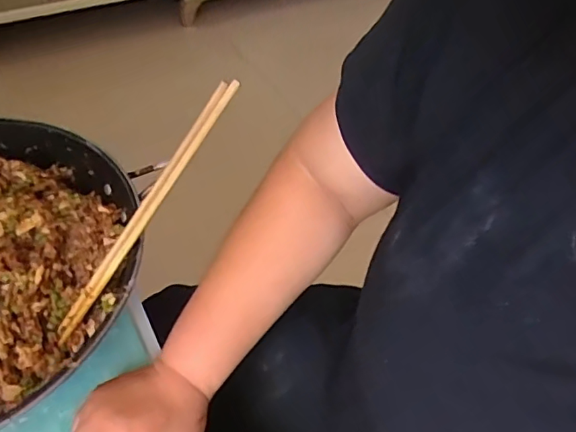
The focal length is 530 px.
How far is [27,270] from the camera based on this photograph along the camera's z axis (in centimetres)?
44.6

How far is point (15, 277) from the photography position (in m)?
0.433

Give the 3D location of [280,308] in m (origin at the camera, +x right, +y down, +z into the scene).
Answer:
(-0.006, 0.074, 0.428)

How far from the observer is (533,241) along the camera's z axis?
21.2 cm

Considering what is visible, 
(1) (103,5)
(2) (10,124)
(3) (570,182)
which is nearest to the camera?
(3) (570,182)

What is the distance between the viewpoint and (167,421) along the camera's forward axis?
375 millimetres

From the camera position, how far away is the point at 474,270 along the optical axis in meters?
0.228

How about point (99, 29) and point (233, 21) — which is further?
point (233, 21)

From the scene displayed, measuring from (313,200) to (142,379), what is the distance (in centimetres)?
18.5

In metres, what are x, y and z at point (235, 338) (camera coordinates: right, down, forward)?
(-0.040, 0.094, 0.408)

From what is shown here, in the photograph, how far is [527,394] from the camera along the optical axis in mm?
196

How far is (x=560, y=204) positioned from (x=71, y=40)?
2.092m

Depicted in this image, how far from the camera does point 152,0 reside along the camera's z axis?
1965 mm

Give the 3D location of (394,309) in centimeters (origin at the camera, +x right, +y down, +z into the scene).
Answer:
(5.3, 4.6, 26.4)

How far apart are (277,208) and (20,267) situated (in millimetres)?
217

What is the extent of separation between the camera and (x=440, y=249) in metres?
0.245

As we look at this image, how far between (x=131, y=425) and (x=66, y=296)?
13.9cm

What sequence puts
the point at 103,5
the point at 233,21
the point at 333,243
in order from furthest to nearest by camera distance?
1. the point at 233,21
2. the point at 103,5
3. the point at 333,243

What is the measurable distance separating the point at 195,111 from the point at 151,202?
2.285 metres

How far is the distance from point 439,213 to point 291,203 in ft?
0.561

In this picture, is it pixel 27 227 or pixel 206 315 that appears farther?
pixel 27 227

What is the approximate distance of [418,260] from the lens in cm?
25.5

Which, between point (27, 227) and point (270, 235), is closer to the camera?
point (270, 235)
